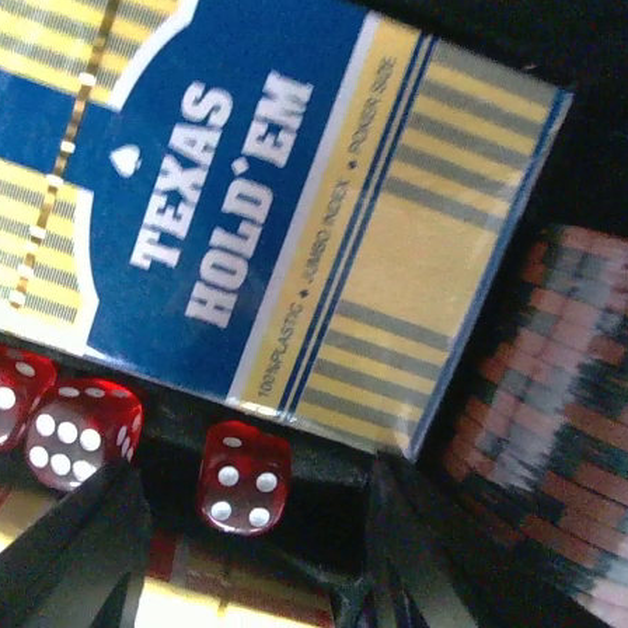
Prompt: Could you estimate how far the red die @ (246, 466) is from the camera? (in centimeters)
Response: 9.5 centimeters

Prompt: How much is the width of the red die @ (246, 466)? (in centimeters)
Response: 1.5 centimeters

